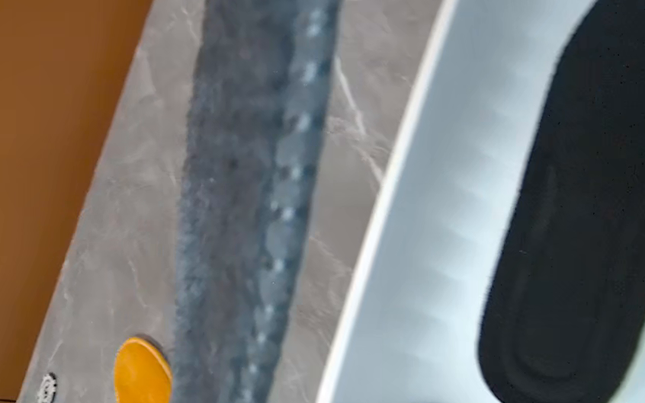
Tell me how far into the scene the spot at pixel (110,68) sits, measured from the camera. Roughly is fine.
651 mm
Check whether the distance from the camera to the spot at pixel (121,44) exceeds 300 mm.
Yep
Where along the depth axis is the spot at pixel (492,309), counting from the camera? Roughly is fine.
279 mm
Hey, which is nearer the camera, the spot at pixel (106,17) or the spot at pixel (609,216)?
The spot at pixel (609,216)
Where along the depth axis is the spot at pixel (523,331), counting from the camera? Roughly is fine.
269 mm
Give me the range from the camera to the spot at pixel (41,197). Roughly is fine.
608 mm
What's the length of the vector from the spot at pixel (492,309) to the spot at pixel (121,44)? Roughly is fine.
573 mm
